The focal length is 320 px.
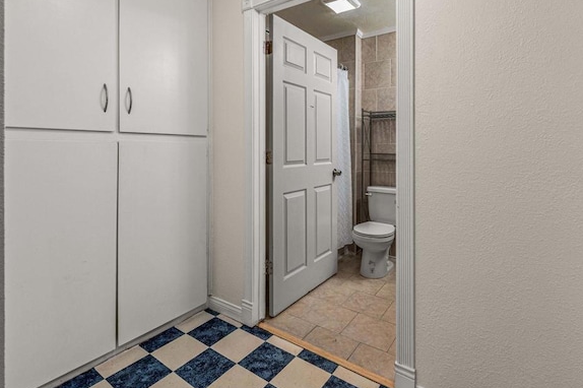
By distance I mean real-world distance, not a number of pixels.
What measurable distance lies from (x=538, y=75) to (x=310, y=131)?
1.52 metres

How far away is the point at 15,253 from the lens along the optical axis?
139 centimetres

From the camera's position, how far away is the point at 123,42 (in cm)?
168

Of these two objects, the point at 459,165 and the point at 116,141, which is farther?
the point at 116,141

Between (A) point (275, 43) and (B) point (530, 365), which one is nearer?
(B) point (530, 365)

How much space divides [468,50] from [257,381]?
1718mm

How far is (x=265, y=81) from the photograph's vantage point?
2009mm

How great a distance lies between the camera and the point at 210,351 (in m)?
1.80

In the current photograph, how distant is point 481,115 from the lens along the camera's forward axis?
1185mm

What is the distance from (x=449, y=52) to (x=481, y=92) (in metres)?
0.21

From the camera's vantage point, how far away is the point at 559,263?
1.07m

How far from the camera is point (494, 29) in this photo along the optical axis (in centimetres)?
114

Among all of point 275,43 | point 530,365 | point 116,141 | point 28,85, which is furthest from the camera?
point 275,43

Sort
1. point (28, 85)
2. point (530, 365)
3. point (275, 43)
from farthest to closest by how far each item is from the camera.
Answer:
point (275, 43) > point (28, 85) > point (530, 365)

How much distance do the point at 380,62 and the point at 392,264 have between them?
6.84ft

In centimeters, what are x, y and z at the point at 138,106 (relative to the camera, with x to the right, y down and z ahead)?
(-83, -48, 178)

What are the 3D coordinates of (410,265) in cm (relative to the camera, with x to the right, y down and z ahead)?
(51, 31, 137)

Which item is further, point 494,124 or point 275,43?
point 275,43

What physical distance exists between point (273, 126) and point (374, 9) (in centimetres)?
170

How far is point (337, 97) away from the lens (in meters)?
2.88

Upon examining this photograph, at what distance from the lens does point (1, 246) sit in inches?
17.9

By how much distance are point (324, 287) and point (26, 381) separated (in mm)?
1854

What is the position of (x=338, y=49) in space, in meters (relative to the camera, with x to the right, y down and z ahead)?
(0.52, -1.57, 3.43)
